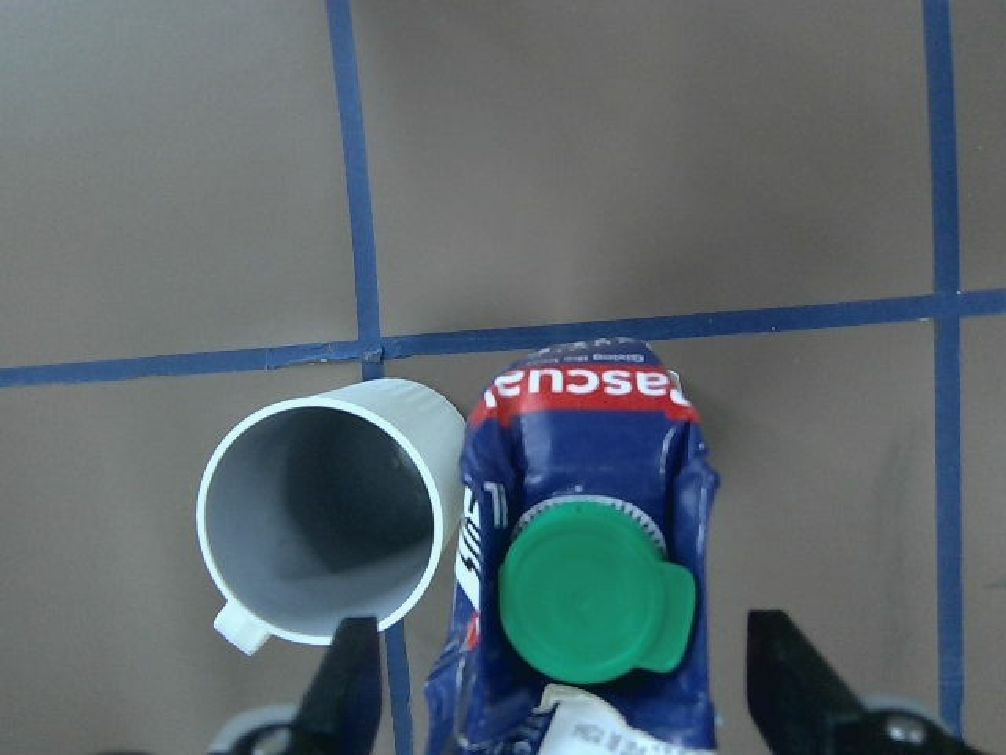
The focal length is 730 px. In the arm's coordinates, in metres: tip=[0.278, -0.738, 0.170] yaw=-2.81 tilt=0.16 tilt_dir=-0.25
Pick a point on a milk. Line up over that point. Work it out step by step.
Milk: at (588, 549)
Spot straight below the gripper: (559, 640)
Offset right in the picture ≈ 0.008 m
Offset up in the picture ≈ 0.026 m
Picture right, in the arm's axes = (cos(yaw), sin(yaw)) = (cos(-2.81), sin(-2.81)) = (-0.946, -0.326)
Picture up, in the arm's axes = (-sin(yaw), cos(yaw)) = (0.326, -0.946)
Move = offset right × picture right + offset up × picture up = 0.008 × (-0.946, -0.326) + 0.026 × (0.326, -0.946) = (0.001, -0.027) m
Goal = tip + move = (0.278, -0.738) + (0.001, -0.027) = (0.279, -0.765) m
Distance to move = √(0.001² + (-0.027)²) = 0.027 m
Lined up to begin with (within 0.02 m)? 0.027 ≥ 0.02, so no
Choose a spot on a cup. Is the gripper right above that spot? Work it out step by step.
Cup: at (321, 529)
Spot straight below the gripper: (559, 640)
Offset right in the picture ≈ -0.111 m
Offset up in the picture ≈ -0.009 m (measured parallel to the ground, though from here the point appears above the landing spot)
Picture right, in the arm's axes = (cos(yaw), sin(yaw)) = (cos(-2.81), sin(-2.81)) = (-0.946, -0.326)
Picture up, in the arm's axes = (-sin(yaw), cos(yaw)) = (0.326, -0.946)
Move = offset right × picture right + offset up × picture up = -0.111 × (-0.946, -0.326) + (-0.009) × (0.326, -0.946) = (0.102, 0.045) m
Goal = tip + move = (0.278, -0.738) + (0.102, 0.045) = (0.380, -0.693) m
Distance to move = √(0.102² + 0.045²) = 0.111 m
Lined up (within 0.02 m)? 0.111 ≥ 0.02, so no
